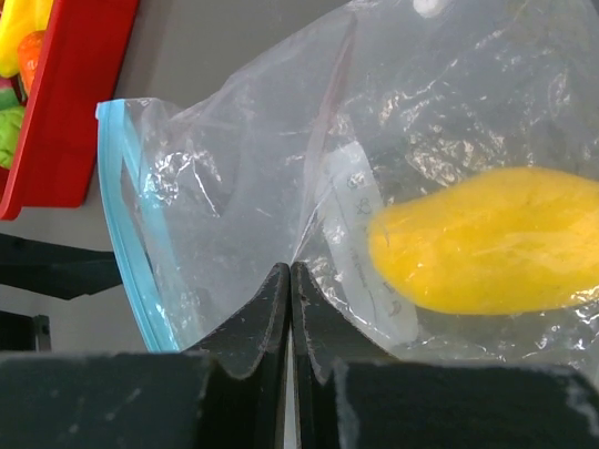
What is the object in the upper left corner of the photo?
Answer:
It is a red container holding several colourful items.
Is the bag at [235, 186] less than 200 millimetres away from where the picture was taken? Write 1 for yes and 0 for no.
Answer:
0
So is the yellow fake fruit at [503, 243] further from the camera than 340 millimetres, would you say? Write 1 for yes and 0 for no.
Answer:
0
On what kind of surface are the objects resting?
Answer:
A plain grey surface
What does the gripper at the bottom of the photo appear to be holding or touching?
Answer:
The gripper appears to be pinching a clear plastic bag.
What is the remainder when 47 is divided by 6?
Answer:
Five
